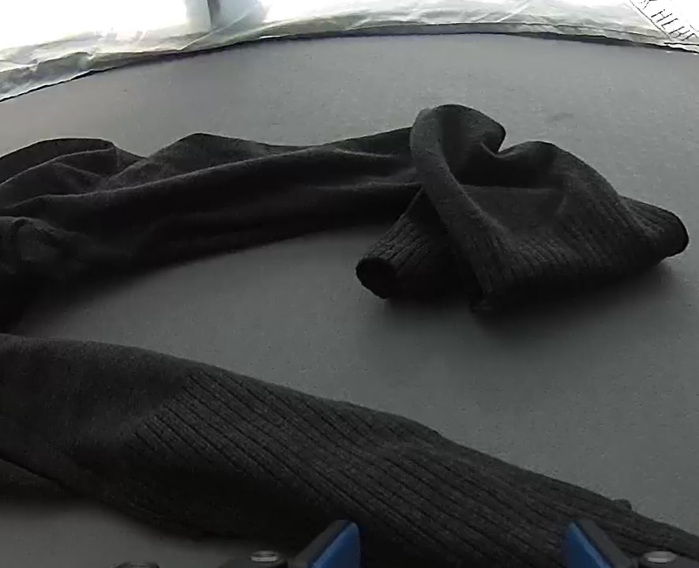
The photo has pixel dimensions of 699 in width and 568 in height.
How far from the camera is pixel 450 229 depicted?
0.250 metres

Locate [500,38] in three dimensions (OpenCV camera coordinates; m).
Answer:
(0.134, -0.243, 0.526)

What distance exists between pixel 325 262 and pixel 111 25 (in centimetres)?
50.2

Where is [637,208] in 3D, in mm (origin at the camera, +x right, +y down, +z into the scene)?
(140, -42, 268)

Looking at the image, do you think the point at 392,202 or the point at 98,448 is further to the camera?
the point at 392,202

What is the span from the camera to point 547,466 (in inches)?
8.02

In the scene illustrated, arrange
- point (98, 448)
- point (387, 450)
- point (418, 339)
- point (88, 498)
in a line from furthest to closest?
point (418, 339), point (88, 498), point (98, 448), point (387, 450)

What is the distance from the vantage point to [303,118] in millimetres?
428

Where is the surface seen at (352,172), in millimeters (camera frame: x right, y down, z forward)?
(0, -61, 322)

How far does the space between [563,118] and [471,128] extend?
0.148 metres

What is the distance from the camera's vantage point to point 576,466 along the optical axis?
202 mm

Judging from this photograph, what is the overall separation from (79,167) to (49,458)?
7.70 inches

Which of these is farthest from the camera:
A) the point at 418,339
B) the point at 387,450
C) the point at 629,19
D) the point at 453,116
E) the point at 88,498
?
the point at 629,19

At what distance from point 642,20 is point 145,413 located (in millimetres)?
579

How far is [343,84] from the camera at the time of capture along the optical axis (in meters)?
0.469

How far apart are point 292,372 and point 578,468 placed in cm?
12.5

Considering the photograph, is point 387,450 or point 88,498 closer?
point 387,450

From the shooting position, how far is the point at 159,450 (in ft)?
0.581

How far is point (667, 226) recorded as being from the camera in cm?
25.5

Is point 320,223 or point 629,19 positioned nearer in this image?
point 320,223

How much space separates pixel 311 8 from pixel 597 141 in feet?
1.110

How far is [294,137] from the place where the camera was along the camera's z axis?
0.408 metres

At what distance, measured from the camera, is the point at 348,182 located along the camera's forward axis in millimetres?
320
